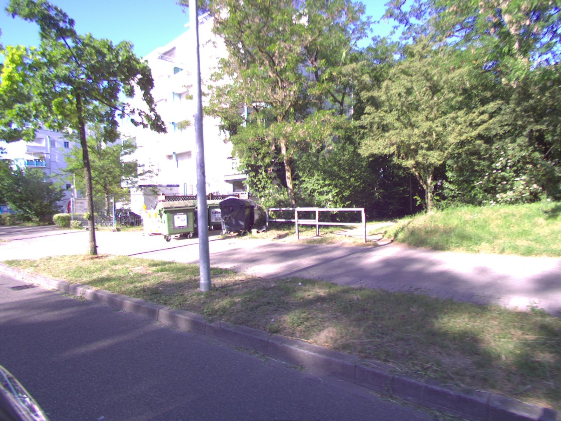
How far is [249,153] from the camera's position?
17019 mm

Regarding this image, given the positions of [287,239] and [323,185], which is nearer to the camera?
[287,239]

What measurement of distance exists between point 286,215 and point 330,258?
6.98m

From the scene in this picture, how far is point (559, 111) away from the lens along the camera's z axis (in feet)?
40.0

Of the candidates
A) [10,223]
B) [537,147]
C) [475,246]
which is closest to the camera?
[475,246]

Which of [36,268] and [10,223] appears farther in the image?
[10,223]

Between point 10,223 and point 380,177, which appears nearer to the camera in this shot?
point 380,177

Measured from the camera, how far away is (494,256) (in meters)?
7.29

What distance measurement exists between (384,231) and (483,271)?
212 inches

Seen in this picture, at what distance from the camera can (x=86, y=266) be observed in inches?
320

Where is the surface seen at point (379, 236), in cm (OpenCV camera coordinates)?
(316, 80, 1108)

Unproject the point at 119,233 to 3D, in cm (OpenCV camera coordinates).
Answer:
(-821, 114, 1803)

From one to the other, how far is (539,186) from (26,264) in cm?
1634

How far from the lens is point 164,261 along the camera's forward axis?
332 inches

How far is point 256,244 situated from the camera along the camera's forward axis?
11022 mm

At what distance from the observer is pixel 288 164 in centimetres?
1567

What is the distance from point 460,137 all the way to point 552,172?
4476 millimetres

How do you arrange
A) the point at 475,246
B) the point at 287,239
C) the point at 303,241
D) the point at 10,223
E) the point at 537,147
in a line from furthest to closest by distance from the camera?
1. the point at 10,223
2. the point at 537,147
3. the point at 287,239
4. the point at 303,241
5. the point at 475,246

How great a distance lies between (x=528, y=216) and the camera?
9.13 meters

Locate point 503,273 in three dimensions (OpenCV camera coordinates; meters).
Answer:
(3.76, 1.03, 5.85)

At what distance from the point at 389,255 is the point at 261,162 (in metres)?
9.92

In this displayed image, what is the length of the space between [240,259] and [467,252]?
526cm

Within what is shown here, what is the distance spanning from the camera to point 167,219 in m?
12.9
